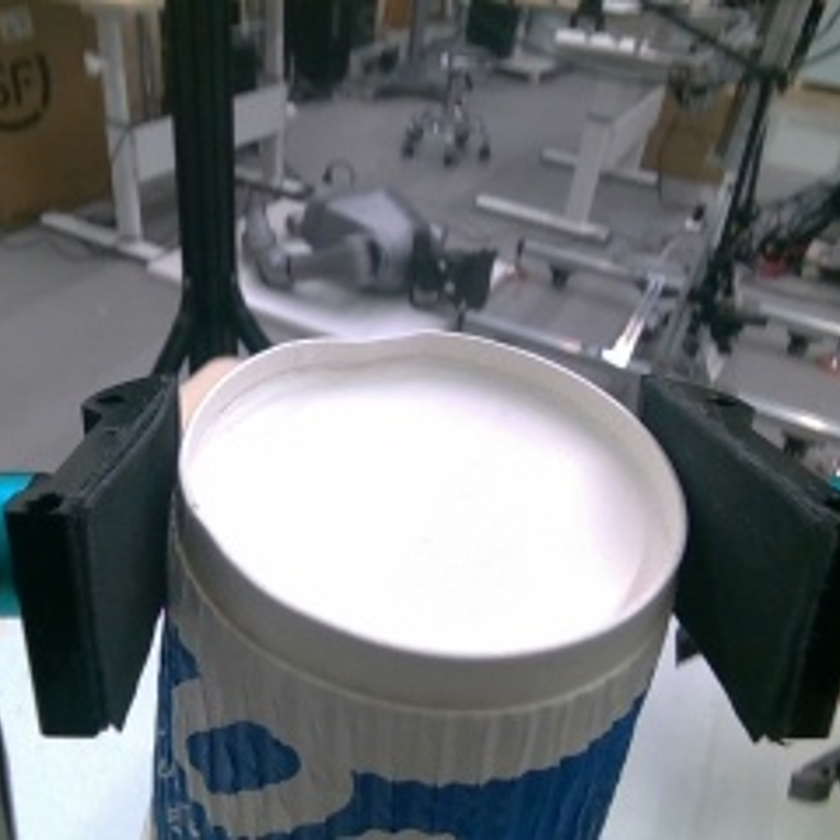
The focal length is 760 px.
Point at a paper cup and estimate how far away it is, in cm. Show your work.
Location: (428, 530)
Endpoints: (173, 586), (670, 586)
Size in the image = 670 - 173 = 497 px
Physical size ≈ 5.5 cm
Distance = focal length · physical size / size in the image = 760 · 5.5 / 497 = 8.4 cm
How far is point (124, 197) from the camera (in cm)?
224.8
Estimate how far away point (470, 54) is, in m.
3.377
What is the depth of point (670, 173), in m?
3.251
